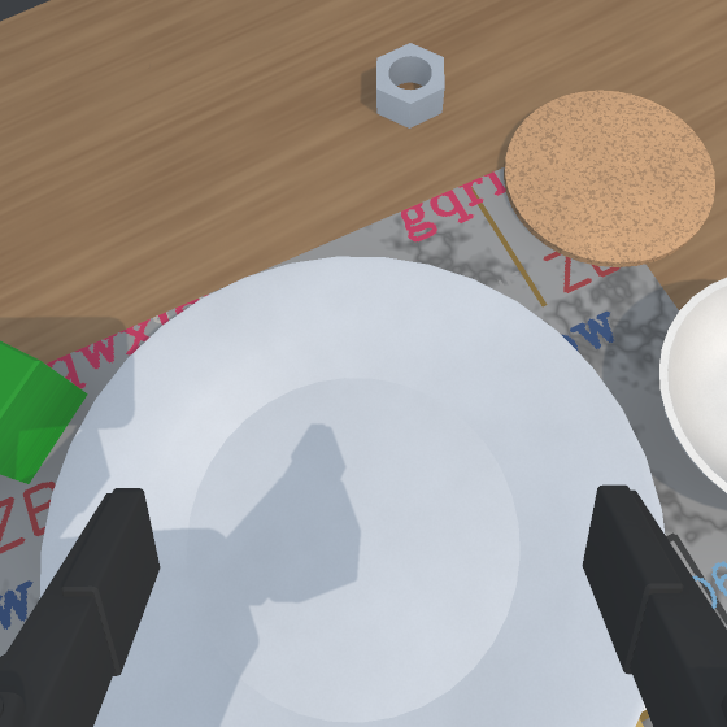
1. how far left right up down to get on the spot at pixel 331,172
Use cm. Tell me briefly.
Roughly 1.7 cm to the left and 1.7 cm up.
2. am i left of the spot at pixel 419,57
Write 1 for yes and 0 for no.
1
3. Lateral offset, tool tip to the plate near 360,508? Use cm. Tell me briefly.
0.3 cm to the left or so.
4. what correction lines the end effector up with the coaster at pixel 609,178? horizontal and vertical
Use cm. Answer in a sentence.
Shift 11.0 cm to the right and 1.7 cm up.
